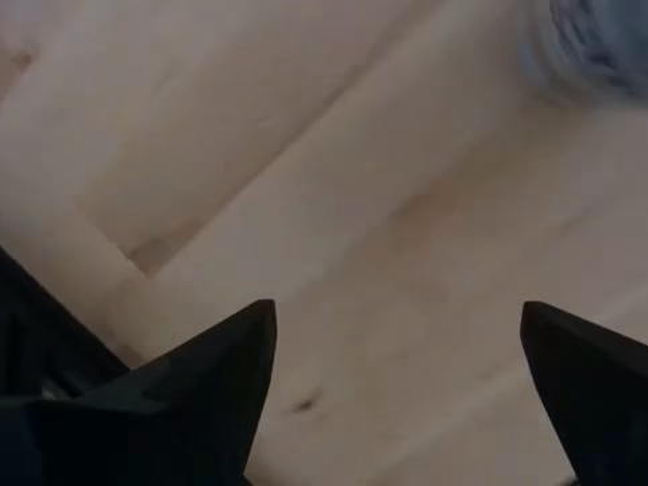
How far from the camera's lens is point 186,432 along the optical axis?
0.202 ft

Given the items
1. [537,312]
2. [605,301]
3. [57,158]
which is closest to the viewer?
[537,312]

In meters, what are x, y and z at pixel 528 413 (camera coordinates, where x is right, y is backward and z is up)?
(0.096, -0.195, -0.081)

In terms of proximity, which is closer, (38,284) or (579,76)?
(579,76)

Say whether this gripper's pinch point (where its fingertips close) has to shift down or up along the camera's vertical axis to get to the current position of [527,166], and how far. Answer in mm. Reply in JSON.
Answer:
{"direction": "up", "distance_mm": 50}

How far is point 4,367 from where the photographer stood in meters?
0.181

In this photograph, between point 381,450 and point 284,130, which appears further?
point 381,450

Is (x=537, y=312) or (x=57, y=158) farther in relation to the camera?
(x=57, y=158)

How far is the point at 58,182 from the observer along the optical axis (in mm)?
200

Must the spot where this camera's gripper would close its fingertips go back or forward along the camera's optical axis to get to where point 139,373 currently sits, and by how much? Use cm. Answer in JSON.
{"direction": "back", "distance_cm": 4.2}

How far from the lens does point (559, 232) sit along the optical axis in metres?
0.170

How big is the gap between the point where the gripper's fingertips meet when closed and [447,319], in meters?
0.089

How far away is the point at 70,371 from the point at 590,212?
23.6 cm

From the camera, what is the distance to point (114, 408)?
0.048 m

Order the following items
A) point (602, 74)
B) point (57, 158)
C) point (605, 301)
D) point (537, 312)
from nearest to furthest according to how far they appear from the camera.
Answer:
point (537, 312), point (602, 74), point (605, 301), point (57, 158)

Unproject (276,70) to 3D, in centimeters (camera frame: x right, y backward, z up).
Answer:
(-1.8, -17.2, 6.7)

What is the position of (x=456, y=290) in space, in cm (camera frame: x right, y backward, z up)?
(5.8, -18.4, -2.1)

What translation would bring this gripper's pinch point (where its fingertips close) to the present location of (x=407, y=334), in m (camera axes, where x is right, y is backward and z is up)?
(0.016, -0.086, -0.021)

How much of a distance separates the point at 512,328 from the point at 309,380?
96 millimetres

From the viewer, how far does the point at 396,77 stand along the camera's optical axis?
16.5cm

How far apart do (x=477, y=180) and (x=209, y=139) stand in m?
0.110

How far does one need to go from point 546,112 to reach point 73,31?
0.610ft

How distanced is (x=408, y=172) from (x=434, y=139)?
0.016m

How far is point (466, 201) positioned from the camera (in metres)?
0.173

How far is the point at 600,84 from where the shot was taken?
153mm

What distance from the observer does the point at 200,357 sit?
7.1 centimetres

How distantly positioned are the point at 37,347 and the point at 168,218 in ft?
0.252
